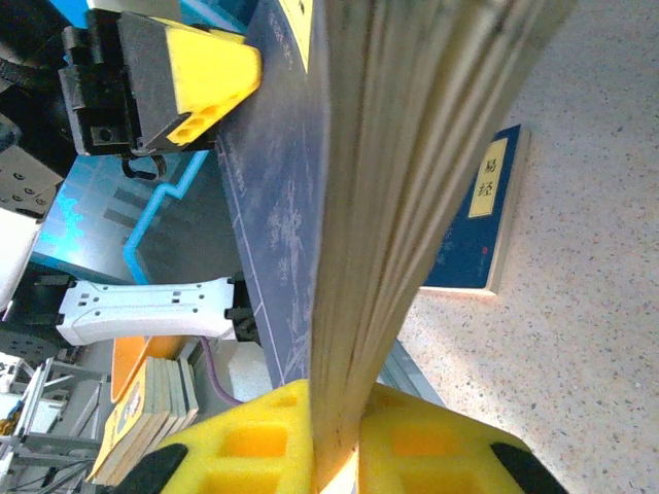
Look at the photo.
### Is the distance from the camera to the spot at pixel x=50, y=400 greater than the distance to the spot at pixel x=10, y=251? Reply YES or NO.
YES

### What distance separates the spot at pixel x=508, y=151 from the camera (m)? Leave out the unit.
0.423

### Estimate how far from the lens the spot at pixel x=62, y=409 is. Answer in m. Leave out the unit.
4.017

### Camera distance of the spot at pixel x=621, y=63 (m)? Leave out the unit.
0.382

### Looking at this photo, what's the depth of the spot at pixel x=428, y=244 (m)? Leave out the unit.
0.057

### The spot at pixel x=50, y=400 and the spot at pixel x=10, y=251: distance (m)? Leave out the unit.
4.678

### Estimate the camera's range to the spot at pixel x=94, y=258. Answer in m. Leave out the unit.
0.727

